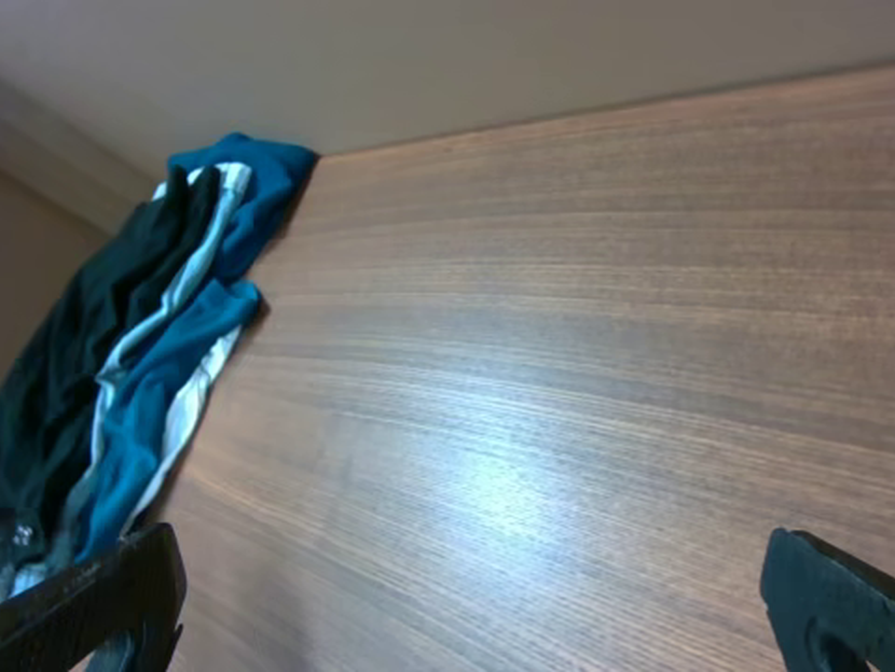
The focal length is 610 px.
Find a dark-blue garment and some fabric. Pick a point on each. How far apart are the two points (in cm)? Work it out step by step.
Dark-blue garment: at (220, 308), depth: about 63.2 cm
Fabric: at (30, 458), depth: about 64.3 cm
Gap across the image: about 26.4 cm
Depth gap = 64.3 - 63.2 = 1.1 cm
Straight-line distance = sqrt(gap across the image^2 + depth gap^2) = sqrt(26.4^2 + 1.1^2) = 26.4 cm
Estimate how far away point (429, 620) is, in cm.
37.0
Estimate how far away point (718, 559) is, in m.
0.297
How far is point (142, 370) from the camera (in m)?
0.606
